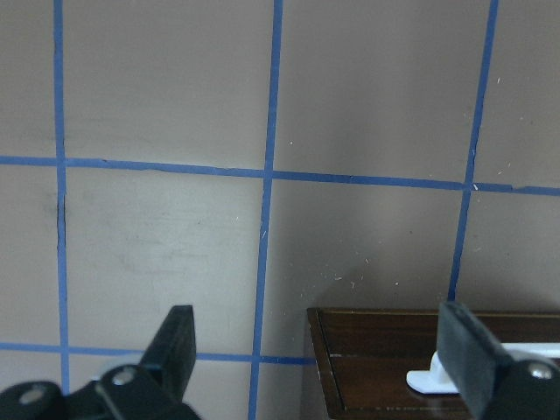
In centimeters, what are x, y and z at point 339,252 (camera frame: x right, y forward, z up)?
(6.4, 49.3, -5.2)

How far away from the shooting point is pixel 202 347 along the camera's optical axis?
50.5cm

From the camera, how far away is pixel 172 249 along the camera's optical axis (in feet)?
1.59

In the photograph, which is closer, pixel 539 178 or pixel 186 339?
pixel 186 339

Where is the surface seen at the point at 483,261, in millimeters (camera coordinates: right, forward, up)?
(241, 502, -64)

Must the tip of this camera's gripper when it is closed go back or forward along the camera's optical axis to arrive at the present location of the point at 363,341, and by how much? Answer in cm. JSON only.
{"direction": "forward", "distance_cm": 26.5}

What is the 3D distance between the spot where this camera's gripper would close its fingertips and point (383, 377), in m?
0.24

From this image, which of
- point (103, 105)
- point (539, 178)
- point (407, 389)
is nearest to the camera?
point (407, 389)

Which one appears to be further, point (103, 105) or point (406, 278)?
point (406, 278)

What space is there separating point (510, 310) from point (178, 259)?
1.368ft

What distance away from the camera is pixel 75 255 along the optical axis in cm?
48.1

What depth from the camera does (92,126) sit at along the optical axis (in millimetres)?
460

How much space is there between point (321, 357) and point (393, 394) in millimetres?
73

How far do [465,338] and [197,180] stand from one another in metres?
0.39

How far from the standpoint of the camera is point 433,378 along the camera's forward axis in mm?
344

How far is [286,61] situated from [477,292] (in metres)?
0.36

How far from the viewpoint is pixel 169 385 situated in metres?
0.11

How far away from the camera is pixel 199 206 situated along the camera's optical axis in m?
0.48

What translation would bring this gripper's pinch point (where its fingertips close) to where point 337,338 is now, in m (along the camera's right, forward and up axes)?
(0.041, 0.270, -0.097)

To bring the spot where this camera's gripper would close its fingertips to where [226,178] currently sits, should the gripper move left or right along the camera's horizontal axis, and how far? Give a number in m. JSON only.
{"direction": "left", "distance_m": 0.082}

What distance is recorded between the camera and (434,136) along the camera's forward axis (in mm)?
476

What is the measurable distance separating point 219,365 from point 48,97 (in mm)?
371

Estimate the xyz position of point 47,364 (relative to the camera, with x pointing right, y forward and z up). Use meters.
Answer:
(-0.295, 0.501, -0.191)

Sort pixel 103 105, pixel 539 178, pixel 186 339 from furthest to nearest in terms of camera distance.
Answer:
pixel 539 178 → pixel 103 105 → pixel 186 339

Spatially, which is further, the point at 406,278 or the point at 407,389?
the point at 406,278

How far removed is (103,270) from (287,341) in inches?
9.35

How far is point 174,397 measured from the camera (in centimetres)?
11.1
